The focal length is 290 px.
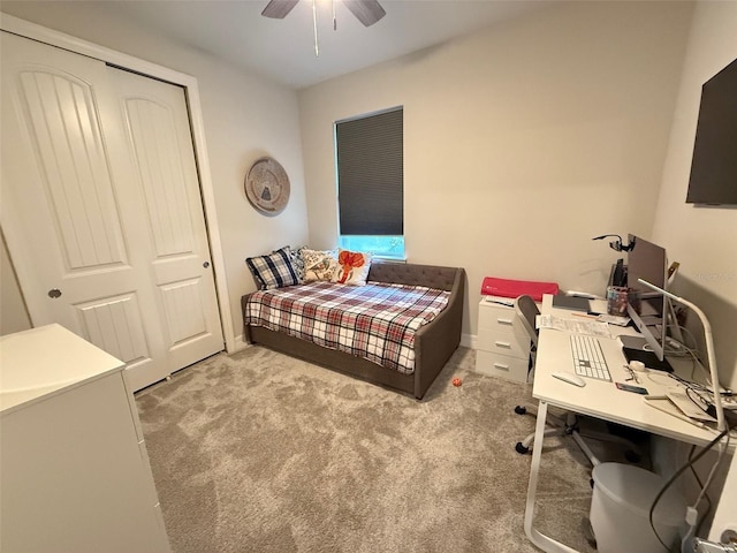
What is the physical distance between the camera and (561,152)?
2312mm

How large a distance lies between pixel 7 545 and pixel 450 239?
298 centimetres

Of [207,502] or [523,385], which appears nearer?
[207,502]

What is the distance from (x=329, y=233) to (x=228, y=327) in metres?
1.59

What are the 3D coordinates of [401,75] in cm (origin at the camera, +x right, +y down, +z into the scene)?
(32, -194, 282)

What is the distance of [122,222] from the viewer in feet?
7.25

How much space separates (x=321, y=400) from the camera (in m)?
2.21

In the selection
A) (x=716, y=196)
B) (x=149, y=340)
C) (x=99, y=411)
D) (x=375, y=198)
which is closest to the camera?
(x=99, y=411)

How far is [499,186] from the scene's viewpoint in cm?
258

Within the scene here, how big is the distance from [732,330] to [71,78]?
3.69 meters

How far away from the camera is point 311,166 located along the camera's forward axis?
11.9 feet

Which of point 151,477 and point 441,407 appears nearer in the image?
point 151,477

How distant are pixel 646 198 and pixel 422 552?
8.65 ft

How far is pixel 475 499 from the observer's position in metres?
1.44

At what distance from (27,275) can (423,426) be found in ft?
8.73

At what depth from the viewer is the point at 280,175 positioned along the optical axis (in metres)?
3.34

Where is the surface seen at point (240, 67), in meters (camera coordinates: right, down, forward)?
(-1.25, -2.03, 2.84)

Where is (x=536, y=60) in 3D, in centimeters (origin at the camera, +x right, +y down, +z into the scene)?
(131, -168, 228)

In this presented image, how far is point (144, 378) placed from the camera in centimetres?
241

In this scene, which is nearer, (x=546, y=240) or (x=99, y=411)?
(x=99, y=411)

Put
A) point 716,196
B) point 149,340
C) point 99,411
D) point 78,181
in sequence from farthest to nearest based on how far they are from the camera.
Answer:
1. point 149,340
2. point 78,181
3. point 716,196
4. point 99,411

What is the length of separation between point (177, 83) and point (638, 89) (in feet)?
11.4

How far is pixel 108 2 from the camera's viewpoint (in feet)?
6.46
